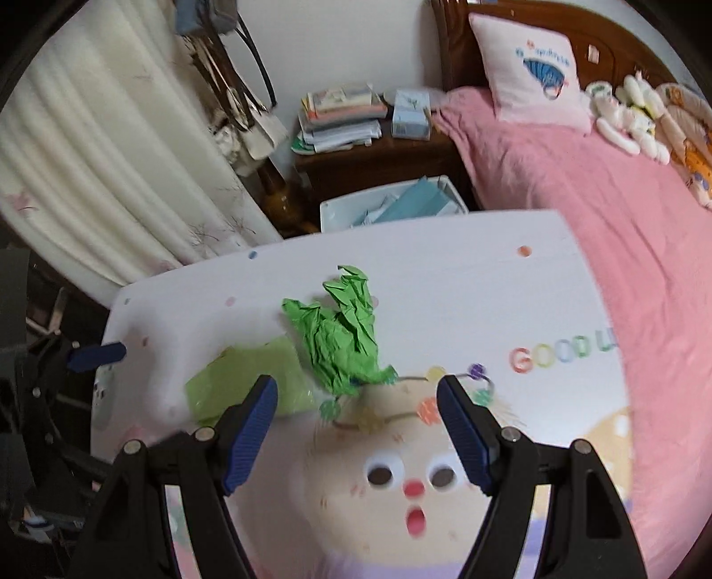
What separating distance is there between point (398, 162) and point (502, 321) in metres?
0.621

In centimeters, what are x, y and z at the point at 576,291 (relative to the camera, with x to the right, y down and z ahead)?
(20.3, -1.4, 19.1)

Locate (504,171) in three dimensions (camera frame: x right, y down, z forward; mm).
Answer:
(329, -300, 487)

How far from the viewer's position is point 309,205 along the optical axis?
1.053m

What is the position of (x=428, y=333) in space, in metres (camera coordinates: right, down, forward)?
(0.057, 0.021, 0.208)

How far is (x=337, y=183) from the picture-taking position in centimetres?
73.7

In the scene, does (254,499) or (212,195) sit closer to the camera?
(254,499)

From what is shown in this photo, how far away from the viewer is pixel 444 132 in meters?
0.608

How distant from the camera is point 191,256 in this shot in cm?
47.7

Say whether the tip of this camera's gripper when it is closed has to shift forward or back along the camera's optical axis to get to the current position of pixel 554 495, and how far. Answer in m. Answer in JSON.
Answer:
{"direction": "back", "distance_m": 0.077}

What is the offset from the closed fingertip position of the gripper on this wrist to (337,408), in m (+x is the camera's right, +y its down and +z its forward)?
(-0.015, 0.041, 0.067)

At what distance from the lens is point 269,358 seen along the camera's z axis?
0.669 feet

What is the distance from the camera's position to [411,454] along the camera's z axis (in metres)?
0.170

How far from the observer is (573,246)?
210 millimetres

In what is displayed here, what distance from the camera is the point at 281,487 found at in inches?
6.89

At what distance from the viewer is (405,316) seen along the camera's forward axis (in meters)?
0.219

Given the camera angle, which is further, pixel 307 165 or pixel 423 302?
pixel 307 165

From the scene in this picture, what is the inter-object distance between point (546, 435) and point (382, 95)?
0.920 meters

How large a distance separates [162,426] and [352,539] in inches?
8.67

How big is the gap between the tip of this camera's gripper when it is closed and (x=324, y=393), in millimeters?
85

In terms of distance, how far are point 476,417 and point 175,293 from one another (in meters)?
0.352

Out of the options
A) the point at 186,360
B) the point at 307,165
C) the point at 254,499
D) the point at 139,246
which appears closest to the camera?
the point at 254,499

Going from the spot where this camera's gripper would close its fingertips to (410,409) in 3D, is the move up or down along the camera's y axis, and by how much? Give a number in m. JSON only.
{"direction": "down", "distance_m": 0.038}

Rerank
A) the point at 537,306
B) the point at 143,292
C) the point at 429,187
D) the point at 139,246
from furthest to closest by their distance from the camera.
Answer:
the point at 429,187 → the point at 139,246 → the point at 143,292 → the point at 537,306

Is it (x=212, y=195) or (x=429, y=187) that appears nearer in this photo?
(x=212, y=195)

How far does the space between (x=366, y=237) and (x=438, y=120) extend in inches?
24.27

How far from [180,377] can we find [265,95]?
78.3cm
